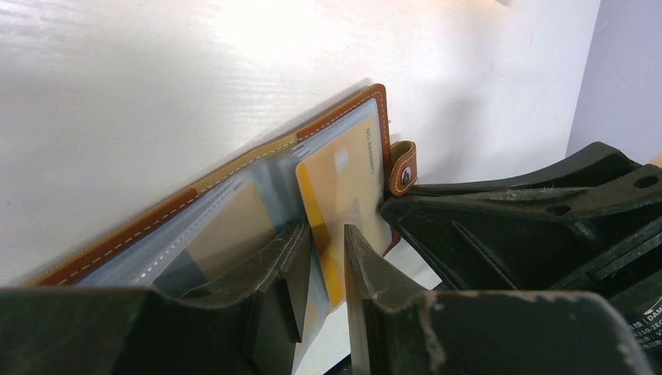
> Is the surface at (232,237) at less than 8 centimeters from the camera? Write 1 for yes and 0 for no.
0
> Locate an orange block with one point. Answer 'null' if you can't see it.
null
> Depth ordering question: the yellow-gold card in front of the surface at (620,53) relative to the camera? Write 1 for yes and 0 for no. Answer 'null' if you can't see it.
1
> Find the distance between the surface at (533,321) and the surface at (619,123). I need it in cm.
69.7
